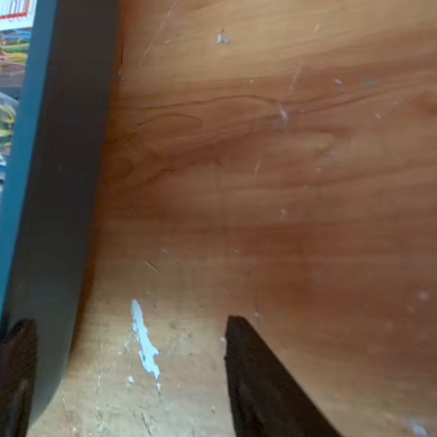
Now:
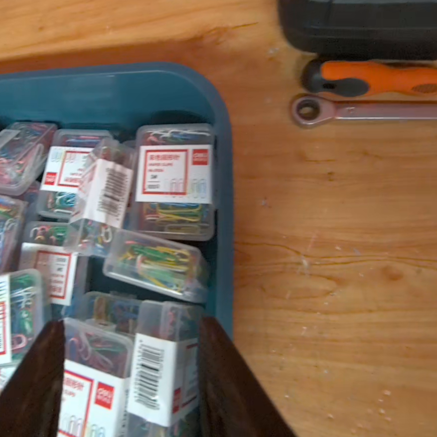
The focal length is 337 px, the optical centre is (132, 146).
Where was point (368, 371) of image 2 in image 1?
[389, 265]
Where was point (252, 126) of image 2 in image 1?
out of view
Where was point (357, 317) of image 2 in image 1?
[371, 183]
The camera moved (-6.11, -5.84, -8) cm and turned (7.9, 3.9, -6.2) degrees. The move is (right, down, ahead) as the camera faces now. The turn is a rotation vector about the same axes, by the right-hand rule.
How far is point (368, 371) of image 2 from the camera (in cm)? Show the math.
Same point in image 1: (389, 265)
Lens distortion: small, but non-square pixels can throw off triangulation
Depth ≈ 19.2 cm
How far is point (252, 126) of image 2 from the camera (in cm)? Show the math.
Same point in image 1: out of view, so can't triangulate
Depth ≈ 26.5 cm
